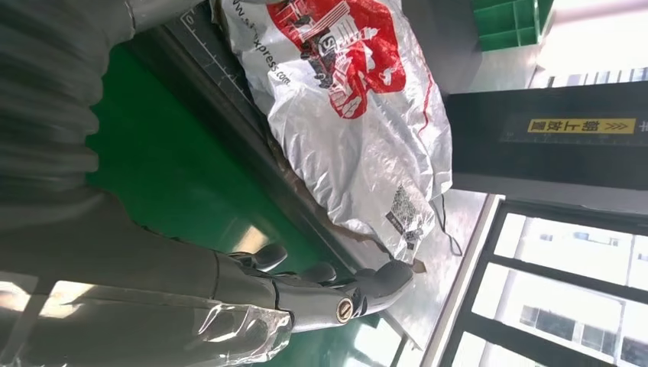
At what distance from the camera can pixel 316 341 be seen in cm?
49.7

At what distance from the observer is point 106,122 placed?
0.866ft

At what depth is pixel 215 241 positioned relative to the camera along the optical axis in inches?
13.83

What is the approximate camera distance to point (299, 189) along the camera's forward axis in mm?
309
